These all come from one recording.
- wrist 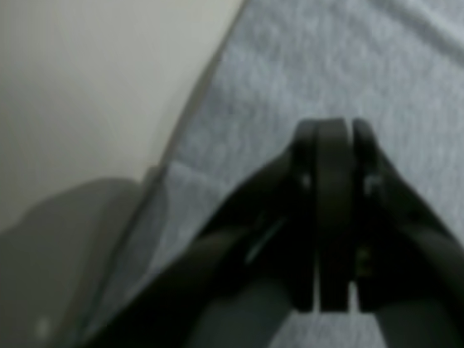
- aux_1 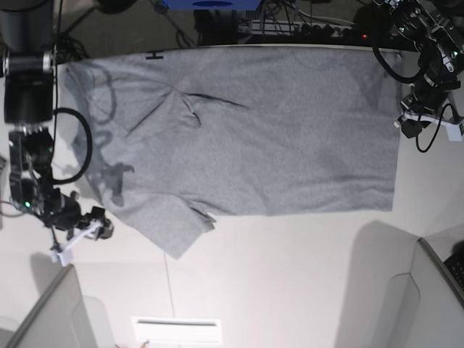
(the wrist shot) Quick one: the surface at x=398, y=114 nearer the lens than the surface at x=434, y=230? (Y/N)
N
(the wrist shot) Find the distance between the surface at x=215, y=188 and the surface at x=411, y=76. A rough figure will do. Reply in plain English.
~123 mm
